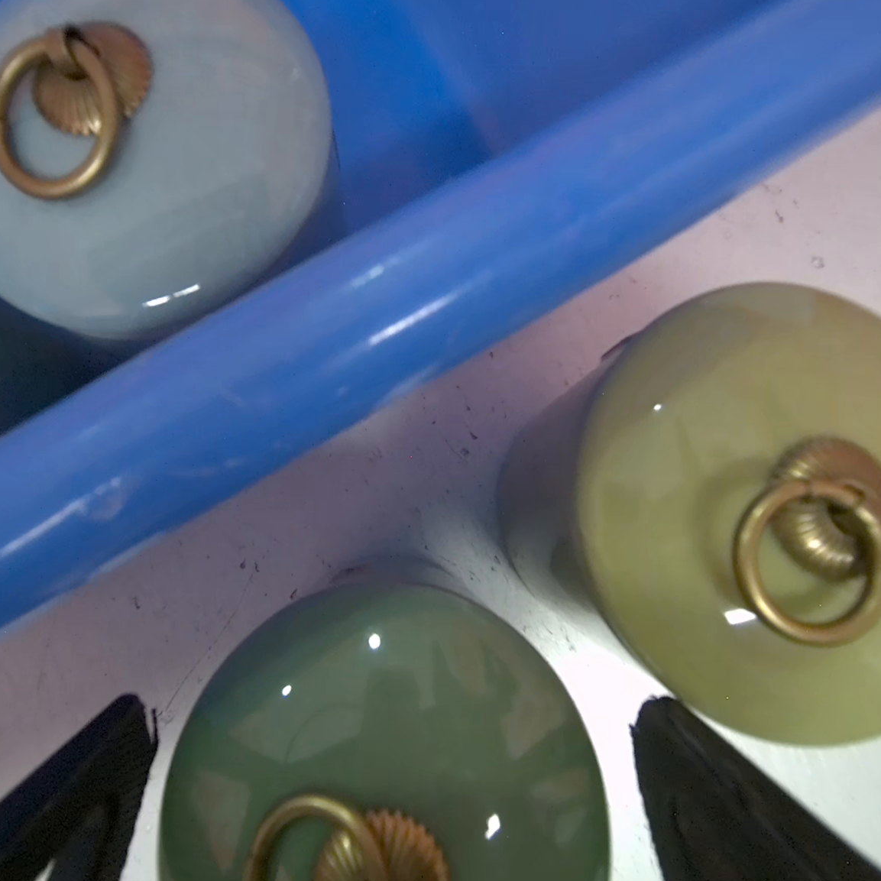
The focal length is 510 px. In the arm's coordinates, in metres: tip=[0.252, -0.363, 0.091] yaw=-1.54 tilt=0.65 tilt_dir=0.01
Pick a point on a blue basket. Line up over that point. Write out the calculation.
Blue basket: pixel (507, 174)
Going straight down, the gripper lands at: (391, 726)
Gap right in the picture ≈ 0.014 m
Gap up in the picture ≈ 0.073 m
Picture right, in the arm's axes = (cos(yaw), sin(yaw)) = (cos(-1.54), sin(-1.54)) = (0.031, -1.000)
Picture up, in the arm's axes = (-sin(yaw), cos(yaw)) = (1.000, 0.031)
Move = gap right × picture right + gap up × picture up = 0.014 × (0.031, -1.000) + 0.073 × (1.000, 0.031) = (0.073, -0.012) m
New position = tip + move = (0.252, -0.363) + (0.073, -0.012) = (0.325, -0.375) m
Length of the move = √(0.073² + (-0.012)²) = 0.074 m
Lined up before moving (within 0.02 m)? 0.074 ≥ 0.02, so no
